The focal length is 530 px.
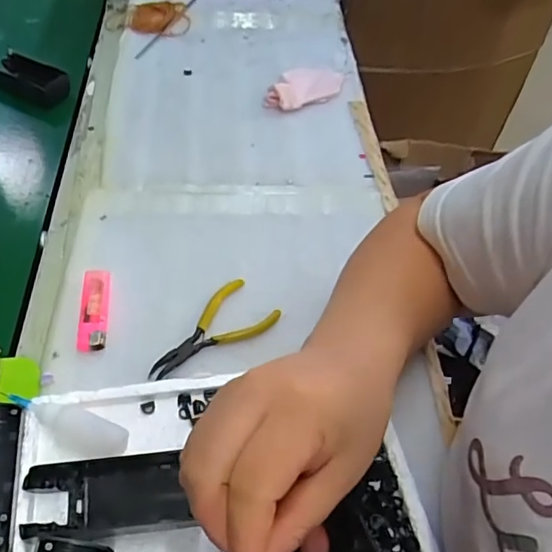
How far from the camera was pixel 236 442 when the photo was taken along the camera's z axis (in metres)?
0.207

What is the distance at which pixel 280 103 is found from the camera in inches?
24.94

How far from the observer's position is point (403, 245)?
38.6 centimetres

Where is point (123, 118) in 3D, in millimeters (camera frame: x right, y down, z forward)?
(-175, -177, 610)

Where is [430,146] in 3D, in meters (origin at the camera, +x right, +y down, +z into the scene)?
(0.292, -0.245, 1.108)

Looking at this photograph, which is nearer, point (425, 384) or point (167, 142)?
point (425, 384)

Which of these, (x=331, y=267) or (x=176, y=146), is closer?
(x=331, y=267)

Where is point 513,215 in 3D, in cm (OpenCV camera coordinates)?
(13.1, -3.2, 32.2)

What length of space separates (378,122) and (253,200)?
3.045 feet

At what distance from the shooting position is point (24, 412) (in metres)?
0.341

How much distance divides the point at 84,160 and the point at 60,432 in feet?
1.087

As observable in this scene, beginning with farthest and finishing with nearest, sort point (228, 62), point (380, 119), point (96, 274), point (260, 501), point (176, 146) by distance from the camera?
point (380, 119) → point (228, 62) → point (176, 146) → point (96, 274) → point (260, 501)

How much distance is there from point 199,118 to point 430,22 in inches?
27.14

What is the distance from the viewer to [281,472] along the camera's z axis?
0.658 ft

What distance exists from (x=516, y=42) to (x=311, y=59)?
0.797m

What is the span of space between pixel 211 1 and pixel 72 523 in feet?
2.372

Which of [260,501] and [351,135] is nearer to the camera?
[260,501]

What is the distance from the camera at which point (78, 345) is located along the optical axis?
405mm

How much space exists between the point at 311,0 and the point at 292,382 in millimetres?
745

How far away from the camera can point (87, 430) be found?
0.335 metres

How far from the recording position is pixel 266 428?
207mm

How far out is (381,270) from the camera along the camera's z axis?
14.63 inches

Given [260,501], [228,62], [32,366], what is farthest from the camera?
[228,62]
